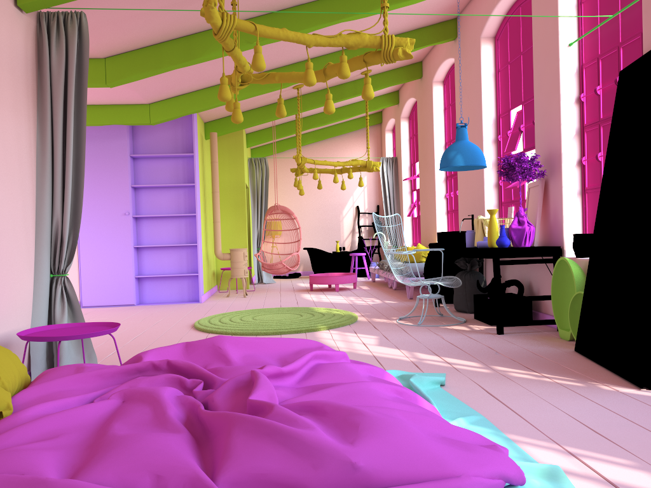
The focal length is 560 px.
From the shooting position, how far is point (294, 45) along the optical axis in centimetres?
733

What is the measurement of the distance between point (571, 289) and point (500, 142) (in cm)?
284

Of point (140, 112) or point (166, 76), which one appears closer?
point (166, 76)

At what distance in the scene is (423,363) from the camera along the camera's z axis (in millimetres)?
4229

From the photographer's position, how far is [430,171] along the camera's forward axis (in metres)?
10.0

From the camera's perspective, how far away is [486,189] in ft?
24.4

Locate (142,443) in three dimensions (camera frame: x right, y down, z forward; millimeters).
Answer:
(-514, 542, 1578)

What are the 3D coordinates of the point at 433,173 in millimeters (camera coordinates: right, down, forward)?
(1877, -1337, 9819)

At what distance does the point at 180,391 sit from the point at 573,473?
5.22 ft

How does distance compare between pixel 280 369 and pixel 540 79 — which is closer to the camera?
pixel 280 369

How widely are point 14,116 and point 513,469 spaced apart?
3779mm

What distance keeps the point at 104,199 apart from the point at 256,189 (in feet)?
13.8

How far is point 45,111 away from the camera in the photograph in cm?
421

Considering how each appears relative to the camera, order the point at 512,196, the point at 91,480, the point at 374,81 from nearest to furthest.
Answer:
the point at 91,480 → the point at 512,196 → the point at 374,81

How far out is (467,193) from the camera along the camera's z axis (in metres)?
8.07

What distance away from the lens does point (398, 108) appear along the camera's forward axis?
40.8ft

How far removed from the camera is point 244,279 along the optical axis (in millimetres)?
9561

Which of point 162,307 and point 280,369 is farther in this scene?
point 162,307

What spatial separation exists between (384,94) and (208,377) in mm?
10859

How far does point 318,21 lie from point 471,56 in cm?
265

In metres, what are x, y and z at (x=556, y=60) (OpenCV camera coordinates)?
(2.21, -1.82, 5.40)

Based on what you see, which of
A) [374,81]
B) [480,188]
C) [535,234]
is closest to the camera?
[535,234]

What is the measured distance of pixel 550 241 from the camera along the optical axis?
564 cm
